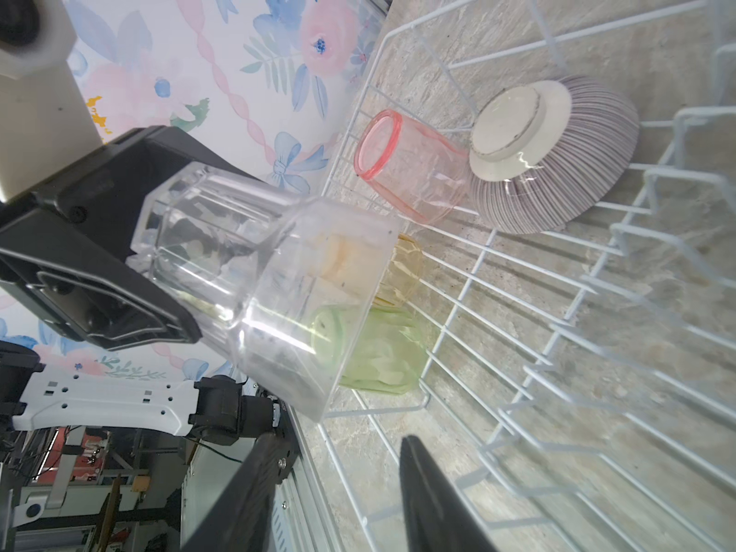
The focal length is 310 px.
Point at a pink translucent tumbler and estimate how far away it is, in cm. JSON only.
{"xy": [411, 163], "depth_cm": 27.7}
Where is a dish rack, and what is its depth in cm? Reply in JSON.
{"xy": [605, 409], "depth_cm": 19.4}
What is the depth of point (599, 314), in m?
0.209
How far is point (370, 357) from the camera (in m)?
0.266
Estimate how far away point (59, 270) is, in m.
0.111
